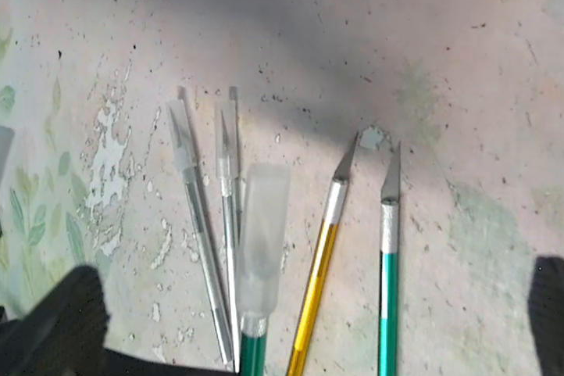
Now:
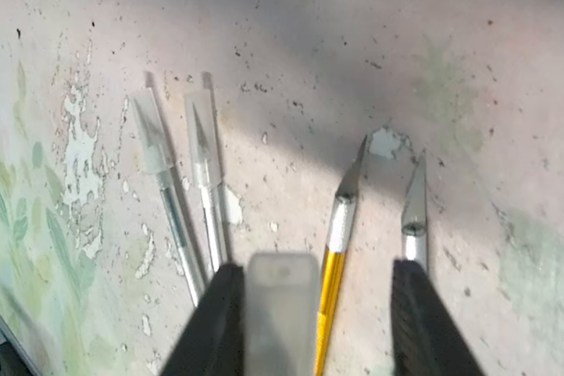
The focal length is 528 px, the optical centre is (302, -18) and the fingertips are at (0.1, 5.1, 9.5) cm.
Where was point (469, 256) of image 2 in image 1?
[429, 220]
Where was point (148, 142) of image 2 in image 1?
[178, 144]
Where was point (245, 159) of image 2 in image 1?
[260, 156]
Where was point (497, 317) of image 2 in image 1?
[447, 266]
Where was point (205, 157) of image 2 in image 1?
[228, 154]
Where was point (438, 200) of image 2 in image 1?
[408, 179]
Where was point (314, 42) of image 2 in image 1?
[322, 62]
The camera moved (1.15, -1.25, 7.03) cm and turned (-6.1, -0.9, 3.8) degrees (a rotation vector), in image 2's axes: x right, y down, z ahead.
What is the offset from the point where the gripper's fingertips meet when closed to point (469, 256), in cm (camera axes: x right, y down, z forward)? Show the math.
Match in image 1: (429, 220)
Lens distortion: small
Corrected for the turn = (429, 220) rotated by (6.1, 0.9, -3.8) degrees = (446, 147)
Parallax in y = 147 - 256 = -109 px
Pixels from centre = 147 - (-18) = 165 px
Depth = (focal length · move down - pixels from centre · move ahead) / parallax = (528 · (-1.25) - 165 · 7.03) / (-109) = (-660 - 1159.95) / (-109) = -1819.95 / (-109) = 16.7 cm
Right of the camera ≈ 5.3 cm
Down from the camera ≈ 8.0 cm
From the fingertips = (right, down, depth) - fingertips = (5.3, 8.0, 16.7) - (0.1, 5.1, 9.5) = (5.2, 2.9, 7.2) cm
Between the fingers? no
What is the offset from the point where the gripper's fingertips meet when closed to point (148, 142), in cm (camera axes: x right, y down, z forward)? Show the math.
Match in image 1: (178, 144)
Lens distortion: small
Corrected for the turn = (178, 144) rotated by (6.1, 0.9, -3.8) degrees = (199, 91)
Parallax in x = 199 - 148 = 51 px
Pixels from centre = 199 - 302 = -103 px
Depth = (focal length · move right - pixels from centre · move ahead) / parallax = (528 · 1.15 - (-103) · 7.03) / 51 = (607.2 - (-724.09)) / 51 = 1331.29 / 51 = 26.1 cm
Right of the camera ≈ -7.6 cm
Down from the camera ≈ 7.4 cm
From the fingertips = (right, down, depth) - fingertips = (-7.6, 7.4, 26.1) - (0.1, 5.1, 9.5) = (-7.7, 2.3, 16.6) cm
Between the fingers? no
